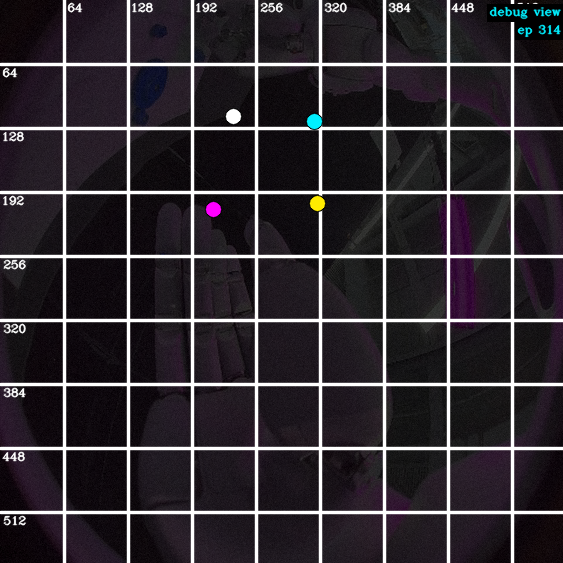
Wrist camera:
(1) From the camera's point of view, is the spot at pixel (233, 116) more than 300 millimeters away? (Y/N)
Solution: Y
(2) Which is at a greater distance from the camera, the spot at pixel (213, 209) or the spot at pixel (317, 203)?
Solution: the spot at pixel (317, 203)
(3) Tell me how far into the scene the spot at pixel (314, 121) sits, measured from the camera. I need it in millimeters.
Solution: 739 millimeters
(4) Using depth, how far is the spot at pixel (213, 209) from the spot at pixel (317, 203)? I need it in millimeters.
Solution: 655 millimeters
